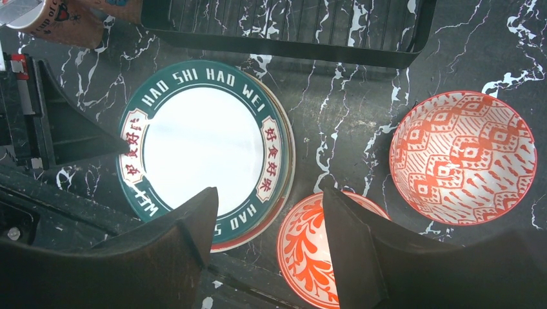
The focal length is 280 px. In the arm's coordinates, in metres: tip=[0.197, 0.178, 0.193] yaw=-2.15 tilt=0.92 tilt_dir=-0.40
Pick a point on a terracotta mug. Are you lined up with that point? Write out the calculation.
Terracotta mug: at (59, 22)
Spot straight below the gripper: (300, 176)
Gap right in the picture ≈ -0.258 m
Gap up in the picture ≈ 0.175 m
Picture right, in the arm's axes = (cos(yaw), sin(yaw)) = (cos(-2.15), sin(-2.15)) = (-0.547, -0.837)
Picture up, in the arm's axes = (-sin(yaw), cos(yaw)) = (0.837, -0.547)
Move = gap right * picture right + gap up * picture up = -0.258 * (-0.547, -0.837) + 0.175 * (0.837, -0.547) = (0.288, 0.120) m
New position = tip + move = (0.197, 0.178) + (0.288, 0.120) = (0.485, 0.298) m
Length of the move = sqrt(0.288^2 + 0.120^2) = 0.312 m
Lined up (within 0.02 m)? 0.312 >= 0.02, so no
